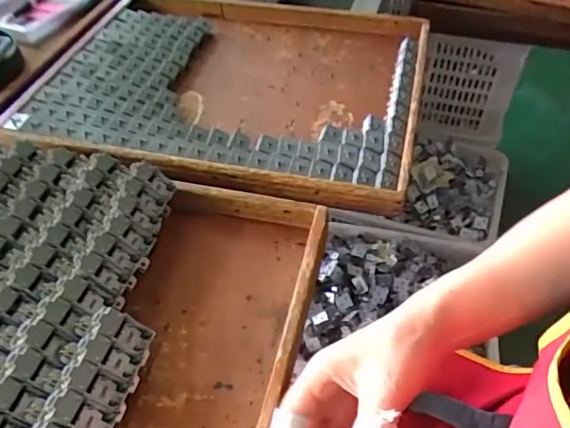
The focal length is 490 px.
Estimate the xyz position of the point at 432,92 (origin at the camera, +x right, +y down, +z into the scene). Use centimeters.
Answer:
(40.0, -32.9, 133.3)

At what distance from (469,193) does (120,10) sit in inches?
34.33

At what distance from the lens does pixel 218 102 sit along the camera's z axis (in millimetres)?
670

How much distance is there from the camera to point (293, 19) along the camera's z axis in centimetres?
80.3

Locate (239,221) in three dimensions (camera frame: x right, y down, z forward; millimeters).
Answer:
(-49, 8, 531)

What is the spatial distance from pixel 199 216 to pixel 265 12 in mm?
440

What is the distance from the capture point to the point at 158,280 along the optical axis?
1.587 feet

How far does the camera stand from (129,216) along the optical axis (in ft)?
1.527

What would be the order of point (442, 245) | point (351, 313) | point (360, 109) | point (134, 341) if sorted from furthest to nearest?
1. point (442, 245)
2. point (351, 313)
3. point (360, 109)
4. point (134, 341)

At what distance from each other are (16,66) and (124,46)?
0.161 metres

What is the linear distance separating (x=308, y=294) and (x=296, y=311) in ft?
0.074

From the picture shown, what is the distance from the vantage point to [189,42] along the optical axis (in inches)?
29.68

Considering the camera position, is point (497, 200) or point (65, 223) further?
point (497, 200)

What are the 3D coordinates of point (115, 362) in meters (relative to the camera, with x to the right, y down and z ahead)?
(-0.131, 0.115, 0.378)

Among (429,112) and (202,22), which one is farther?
(429,112)

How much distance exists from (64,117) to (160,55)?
17.2cm

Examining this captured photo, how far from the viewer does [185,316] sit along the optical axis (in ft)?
1.498

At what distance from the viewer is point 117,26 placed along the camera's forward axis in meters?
0.772

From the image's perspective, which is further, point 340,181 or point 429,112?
point 429,112

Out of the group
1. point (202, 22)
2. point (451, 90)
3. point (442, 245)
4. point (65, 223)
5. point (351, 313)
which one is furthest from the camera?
point (451, 90)

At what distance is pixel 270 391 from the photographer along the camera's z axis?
0.367 metres

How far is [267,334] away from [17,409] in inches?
7.76

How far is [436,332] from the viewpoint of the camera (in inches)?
12.86
